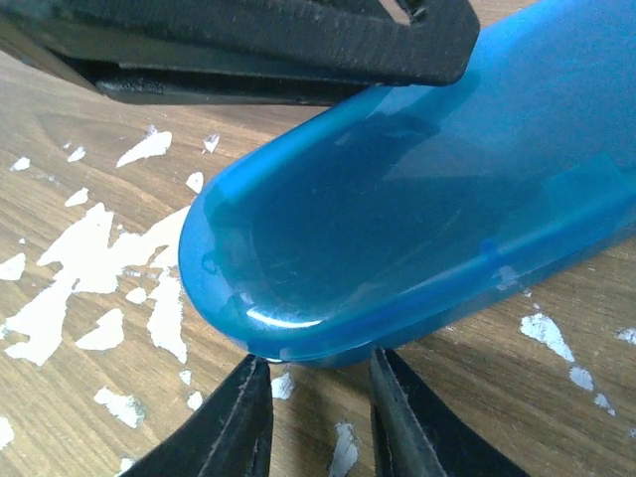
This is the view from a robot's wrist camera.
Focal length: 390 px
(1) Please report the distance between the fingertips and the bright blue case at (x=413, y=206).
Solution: Approximately 47 millimeters.
